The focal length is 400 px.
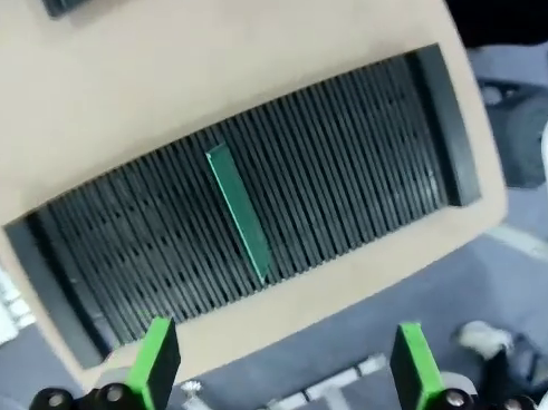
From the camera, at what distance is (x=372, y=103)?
1.294 ft

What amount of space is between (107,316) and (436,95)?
420mm

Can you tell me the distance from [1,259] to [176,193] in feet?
0.751

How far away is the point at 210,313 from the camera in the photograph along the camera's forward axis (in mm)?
430

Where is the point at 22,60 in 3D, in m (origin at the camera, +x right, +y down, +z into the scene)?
(-0.267, -0.156, 0.348)

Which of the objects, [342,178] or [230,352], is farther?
[230,352]

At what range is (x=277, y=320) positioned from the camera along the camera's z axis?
1.463 feet

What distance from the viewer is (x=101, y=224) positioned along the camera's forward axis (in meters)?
0.372

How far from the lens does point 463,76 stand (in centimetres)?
42.8

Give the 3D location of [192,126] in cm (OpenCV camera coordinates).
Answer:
(-8.2, -8.0, 39.4)

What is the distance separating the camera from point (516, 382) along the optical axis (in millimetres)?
1344

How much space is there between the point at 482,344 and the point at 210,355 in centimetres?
152.0

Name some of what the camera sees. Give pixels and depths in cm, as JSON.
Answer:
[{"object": "slotted rack", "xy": [368, 153], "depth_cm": 40.3}]

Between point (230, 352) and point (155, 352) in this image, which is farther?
point (230, 352)

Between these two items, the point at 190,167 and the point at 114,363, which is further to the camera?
the point at 114,363

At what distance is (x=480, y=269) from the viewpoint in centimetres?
156.2

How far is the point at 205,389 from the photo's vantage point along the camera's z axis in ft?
4.754

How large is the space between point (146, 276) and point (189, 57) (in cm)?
22.8
